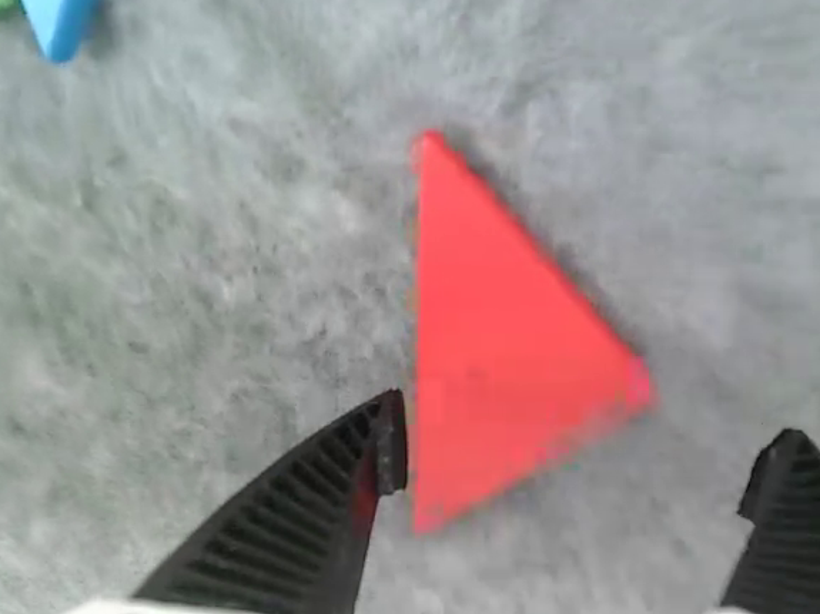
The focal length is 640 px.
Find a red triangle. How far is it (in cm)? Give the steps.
Pixel: (524, 378)
Opposite edges: (418, 331), (616, 336)
Apparent span = √((616 - 418)² + (336 - 331)²) = 198 px
True span ≈ 4.2 cm
Depth = focal length × true span / apparent span = 640 × 4.2 / 198 = 13.6 cm
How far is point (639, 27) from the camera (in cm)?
11.3
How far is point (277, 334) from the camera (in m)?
0.147
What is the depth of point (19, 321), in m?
0.154
